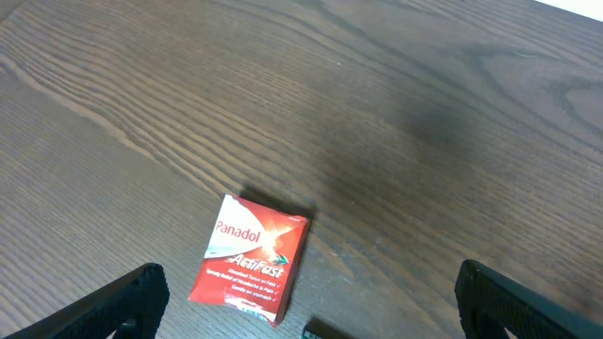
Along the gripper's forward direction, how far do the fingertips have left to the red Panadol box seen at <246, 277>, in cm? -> 9.7 cm
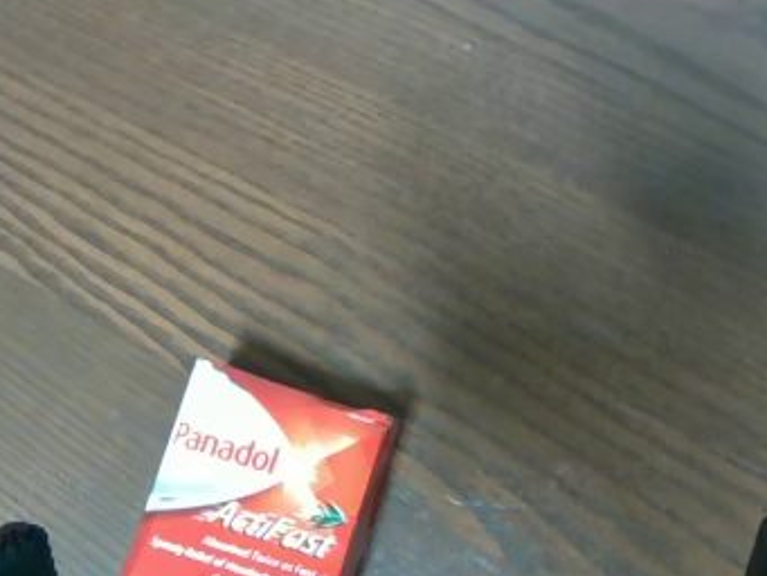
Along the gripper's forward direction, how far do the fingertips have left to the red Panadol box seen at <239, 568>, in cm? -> 9.5 cm
